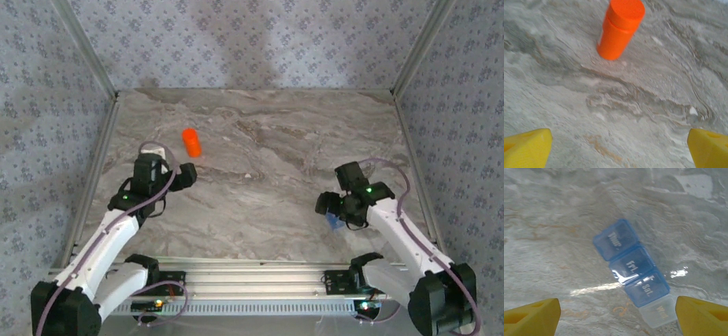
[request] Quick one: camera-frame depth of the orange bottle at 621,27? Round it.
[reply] Roughly 19 cm
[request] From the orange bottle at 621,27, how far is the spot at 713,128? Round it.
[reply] Roughly 29 cm
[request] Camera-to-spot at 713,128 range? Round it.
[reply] Roughly 29 cm
